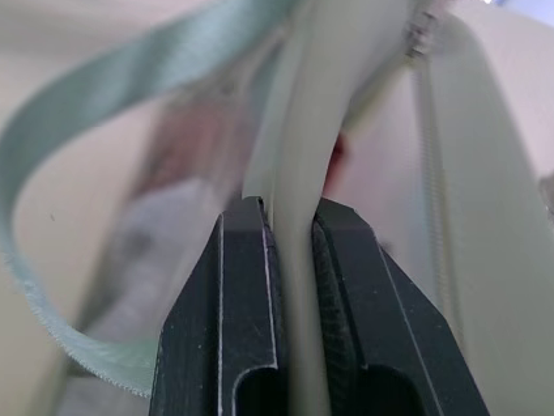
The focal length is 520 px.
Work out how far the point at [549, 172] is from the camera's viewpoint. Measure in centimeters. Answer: The distance from the camera to the point at [549, 172] is 50.0 centimeters.
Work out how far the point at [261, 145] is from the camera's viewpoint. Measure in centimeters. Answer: The distance from the camera to the point at [261, 145] is 8.9 centimeters.
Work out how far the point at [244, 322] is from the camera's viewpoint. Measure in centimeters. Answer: The distance from the camera to the point at [244, 322] is 6.2 centimeters.
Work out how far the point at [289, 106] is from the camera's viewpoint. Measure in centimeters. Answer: The distance from the camera to the point at [289, 106] is 9.3 centimeters.
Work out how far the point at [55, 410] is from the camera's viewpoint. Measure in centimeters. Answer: The distance from the camera to the point at [55, 410] is 19.9 centimeters.
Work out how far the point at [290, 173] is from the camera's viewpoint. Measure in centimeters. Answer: The distance from the camera to the point at [290, 173] is 8.5 centimeters.
